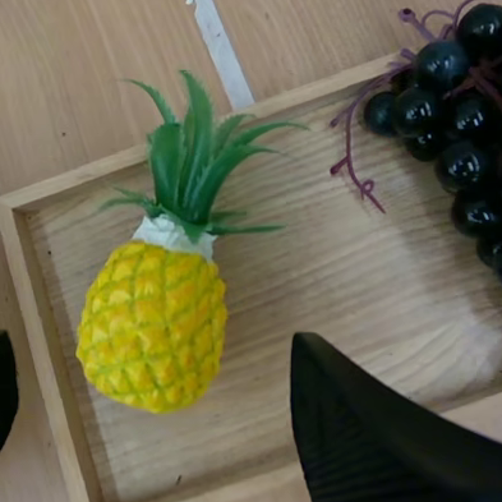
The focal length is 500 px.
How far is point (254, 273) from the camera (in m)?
0.230
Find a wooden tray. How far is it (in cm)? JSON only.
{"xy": [390, 285], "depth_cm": 22.2}
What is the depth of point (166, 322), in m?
0.172
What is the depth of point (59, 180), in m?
0.233
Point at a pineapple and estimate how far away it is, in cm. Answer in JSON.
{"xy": [155, 313], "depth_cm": 17.3}
